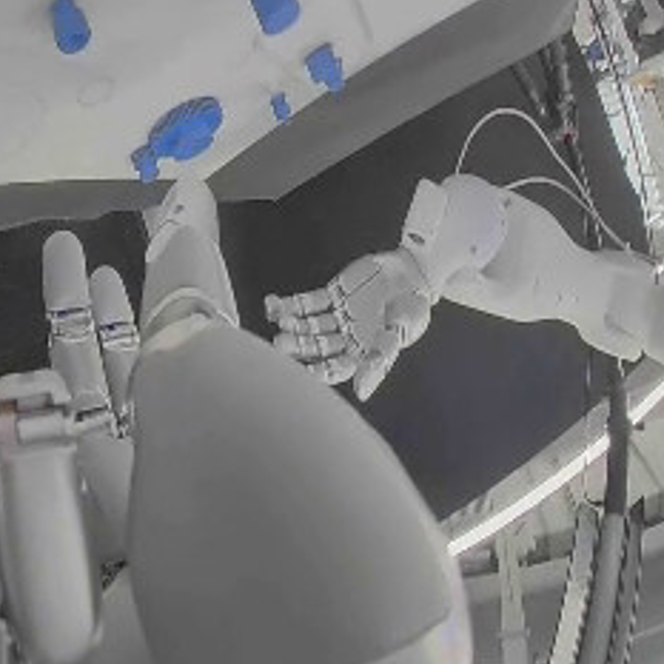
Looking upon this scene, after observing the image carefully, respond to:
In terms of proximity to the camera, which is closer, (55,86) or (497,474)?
(55,86)

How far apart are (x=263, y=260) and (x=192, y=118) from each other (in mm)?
815

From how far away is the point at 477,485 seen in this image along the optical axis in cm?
111.9

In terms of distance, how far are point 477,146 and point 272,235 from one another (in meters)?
0.563

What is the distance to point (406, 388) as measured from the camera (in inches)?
43.16

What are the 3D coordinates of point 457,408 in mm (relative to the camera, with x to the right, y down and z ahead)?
(358, 170, 1077)

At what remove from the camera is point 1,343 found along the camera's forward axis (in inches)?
21.40

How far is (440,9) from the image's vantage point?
1.004ft

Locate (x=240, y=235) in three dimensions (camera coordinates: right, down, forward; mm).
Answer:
(-254, -222, 1057)

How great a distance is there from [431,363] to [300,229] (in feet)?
1.513

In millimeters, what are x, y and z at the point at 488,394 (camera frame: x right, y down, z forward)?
(444, 137, 1060)

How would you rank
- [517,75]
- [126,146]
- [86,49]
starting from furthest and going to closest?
[517,75] > [126,146] > [86,49]

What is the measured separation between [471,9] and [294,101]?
0.203m

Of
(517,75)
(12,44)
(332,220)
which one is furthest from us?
(332,220)

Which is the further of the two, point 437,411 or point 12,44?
point 437,411

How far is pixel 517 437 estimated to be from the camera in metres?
1.089

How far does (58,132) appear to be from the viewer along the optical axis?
7.10 inches

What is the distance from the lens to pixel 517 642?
175.0 cm

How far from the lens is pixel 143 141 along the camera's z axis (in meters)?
0.262

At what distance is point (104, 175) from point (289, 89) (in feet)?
0.583

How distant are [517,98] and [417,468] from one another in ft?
2.745

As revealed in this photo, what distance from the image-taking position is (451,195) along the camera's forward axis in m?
0.386

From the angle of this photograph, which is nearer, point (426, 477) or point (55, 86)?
point (55, 86)
